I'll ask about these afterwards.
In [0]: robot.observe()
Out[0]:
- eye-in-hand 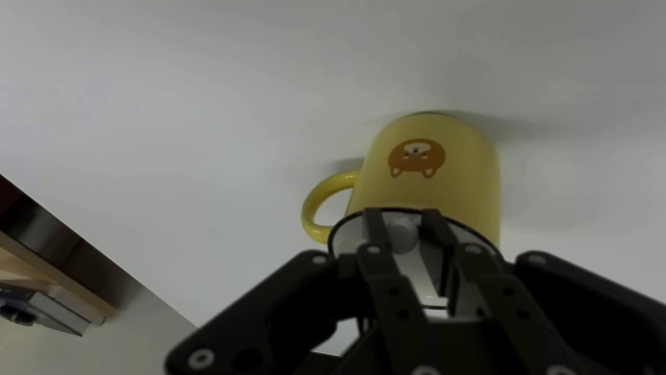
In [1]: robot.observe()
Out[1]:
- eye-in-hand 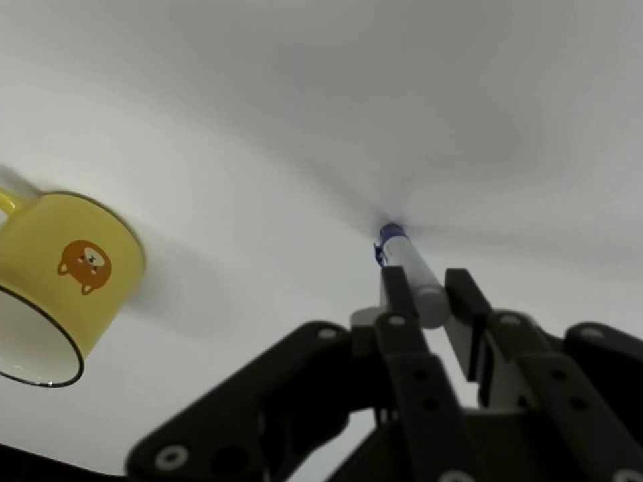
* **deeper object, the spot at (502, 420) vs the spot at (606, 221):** the spot at (606, 221)
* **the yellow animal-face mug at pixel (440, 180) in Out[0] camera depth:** 183 millimeters
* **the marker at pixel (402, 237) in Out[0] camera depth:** 162 millimeters
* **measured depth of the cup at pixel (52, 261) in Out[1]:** 270 millimeters
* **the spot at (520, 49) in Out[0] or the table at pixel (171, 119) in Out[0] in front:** the spot at (520, 49) in Out[0]
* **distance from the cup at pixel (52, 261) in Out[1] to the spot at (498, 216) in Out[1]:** 241 millimeters
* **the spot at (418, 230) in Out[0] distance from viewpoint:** 166 millimeters
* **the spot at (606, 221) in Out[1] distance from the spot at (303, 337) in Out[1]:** 203 millimeters
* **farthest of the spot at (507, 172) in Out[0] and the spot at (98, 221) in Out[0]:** the spot at (98, 221) in Out[0]
